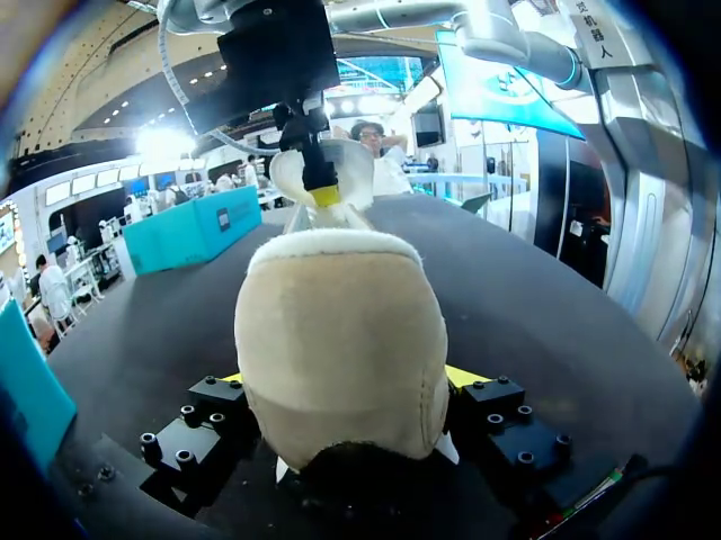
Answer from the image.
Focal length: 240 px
How distant is the spot at (462, 334) from the spot at (195, 285)? In inches, please. -> 15.7
Estimate depth: the spot at (344, 271). In inches, please. -> 2.5
Of the spot at (195, 285) and the spot at (166, 182), which lies nearer to the camera? -> spot at (195, 285)
